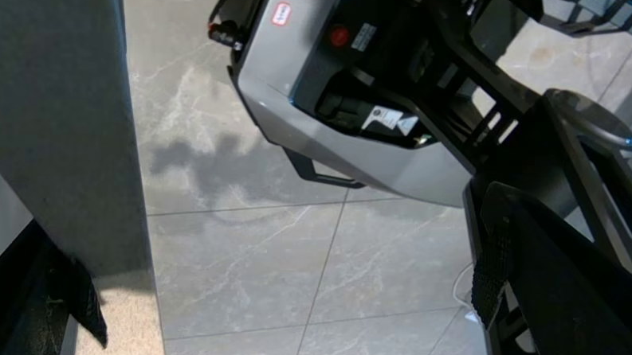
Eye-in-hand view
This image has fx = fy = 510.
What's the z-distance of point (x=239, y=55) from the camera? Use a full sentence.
The range from the camera to point (x=239, y=55) is 0.75 m.
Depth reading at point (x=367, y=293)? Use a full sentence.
The camera sees point (x=367, y=293) at a depth of 1.61 m.
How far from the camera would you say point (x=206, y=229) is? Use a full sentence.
Point (x=206, y=229) sits 1.27 m from the camera.
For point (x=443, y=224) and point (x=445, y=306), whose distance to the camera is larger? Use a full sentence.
Of the two, point (x=443, y=224) and point (x=445, y=306), the farther is point (x=445, y=306).
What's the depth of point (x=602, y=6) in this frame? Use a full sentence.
The depth of point (x=602, y=6) is 0.76 m.
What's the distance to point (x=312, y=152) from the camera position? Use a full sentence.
The distance from the camera to point (x=312, y=152) is 0.87 m.
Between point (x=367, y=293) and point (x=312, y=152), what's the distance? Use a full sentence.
The Euclidean distance from point (x=367, y=293) to point (x=312, y=152) measures 0.85 m.
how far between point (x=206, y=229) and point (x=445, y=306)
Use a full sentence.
Between point (x=206, y=229) and point (x=445, y=306), the distance is 0.90 m.
